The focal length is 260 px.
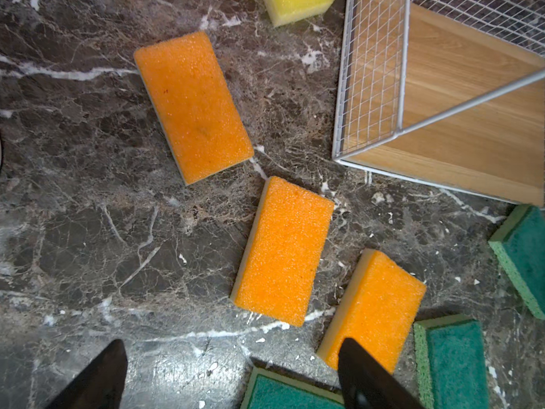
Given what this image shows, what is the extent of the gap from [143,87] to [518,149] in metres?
0.454

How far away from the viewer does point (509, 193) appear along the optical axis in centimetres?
37.2

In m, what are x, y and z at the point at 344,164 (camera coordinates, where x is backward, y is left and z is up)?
(-0.290, -0.072, 0.040)

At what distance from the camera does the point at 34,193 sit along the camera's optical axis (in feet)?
0.614

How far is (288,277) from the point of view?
0.245 m

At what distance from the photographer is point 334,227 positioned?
291 millimetres

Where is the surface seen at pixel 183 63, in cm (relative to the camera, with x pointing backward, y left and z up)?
(-22.1, 8.0, 11.7)

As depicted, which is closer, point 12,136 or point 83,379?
point 83,379

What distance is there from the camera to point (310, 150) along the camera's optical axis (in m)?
0.287

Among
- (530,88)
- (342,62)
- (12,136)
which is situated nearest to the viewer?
(12,136)

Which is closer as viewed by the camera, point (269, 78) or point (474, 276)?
point (269, 78)

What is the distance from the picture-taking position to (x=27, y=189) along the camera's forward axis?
185 mm

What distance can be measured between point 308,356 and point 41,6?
1.278 feet

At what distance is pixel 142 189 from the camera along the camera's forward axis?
220 millimetres

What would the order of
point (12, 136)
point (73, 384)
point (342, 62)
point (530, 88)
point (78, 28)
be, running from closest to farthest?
point (73, 384) → point (12, 136) → point (78, 28) → point (342, 62) → point (530, 88)

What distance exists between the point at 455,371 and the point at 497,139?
261 millimetres

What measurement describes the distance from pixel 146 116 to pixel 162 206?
0.261ft

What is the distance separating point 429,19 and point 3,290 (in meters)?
0.508

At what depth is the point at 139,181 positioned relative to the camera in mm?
219

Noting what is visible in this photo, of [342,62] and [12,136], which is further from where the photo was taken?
[342,62]

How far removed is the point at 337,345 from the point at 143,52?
30.3 cm

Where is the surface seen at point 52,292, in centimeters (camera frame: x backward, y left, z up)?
(-18.8, 18.0, -6.8)

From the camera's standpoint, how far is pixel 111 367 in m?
0.077
